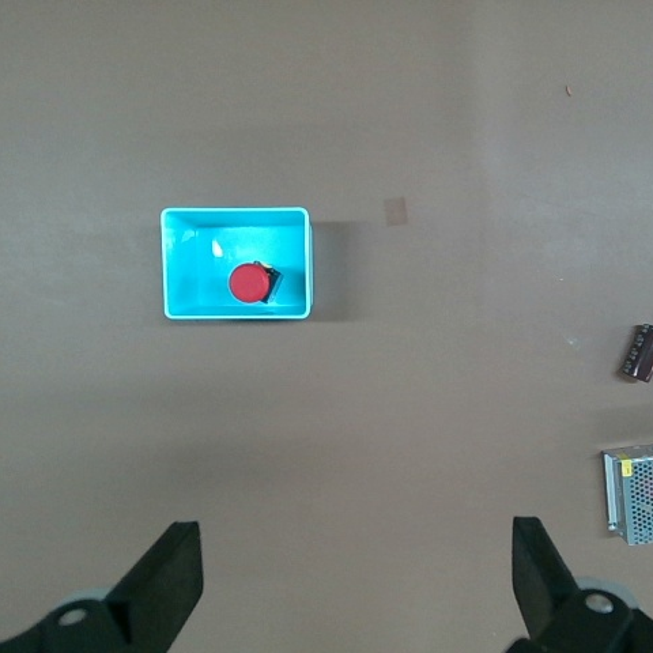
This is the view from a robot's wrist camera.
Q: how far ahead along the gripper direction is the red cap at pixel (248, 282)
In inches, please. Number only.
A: 14.1
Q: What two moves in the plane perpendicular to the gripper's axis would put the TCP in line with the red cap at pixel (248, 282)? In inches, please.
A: left by 5.2 and up by 3.2
